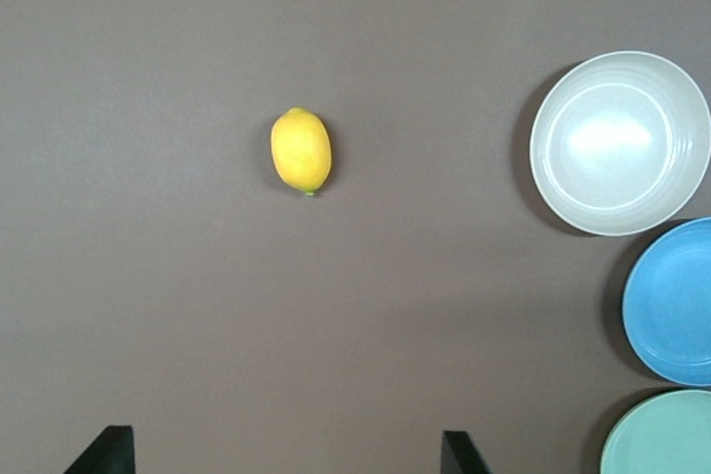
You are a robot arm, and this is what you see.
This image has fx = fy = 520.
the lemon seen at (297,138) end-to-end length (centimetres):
9.0
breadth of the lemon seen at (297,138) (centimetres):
5.8
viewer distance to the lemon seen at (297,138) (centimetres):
52.7
